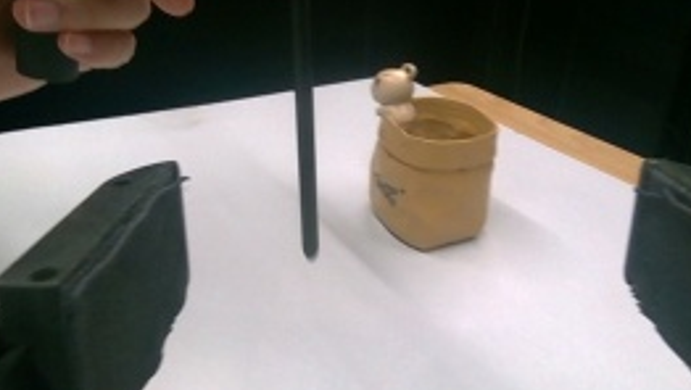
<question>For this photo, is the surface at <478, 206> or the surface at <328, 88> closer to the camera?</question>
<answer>surface at <478, 206></answer>
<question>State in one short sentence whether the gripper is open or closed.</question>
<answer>The gripper is open.</answer>
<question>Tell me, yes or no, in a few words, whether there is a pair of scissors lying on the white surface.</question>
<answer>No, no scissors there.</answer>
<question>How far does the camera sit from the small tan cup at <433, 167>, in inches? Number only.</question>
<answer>13.2</answer>
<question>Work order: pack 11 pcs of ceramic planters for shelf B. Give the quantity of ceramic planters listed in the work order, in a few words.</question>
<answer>11 pcs</answer>
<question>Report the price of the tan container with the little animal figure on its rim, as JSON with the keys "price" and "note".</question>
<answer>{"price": null, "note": "The price can't be told from the photo."}</answer>
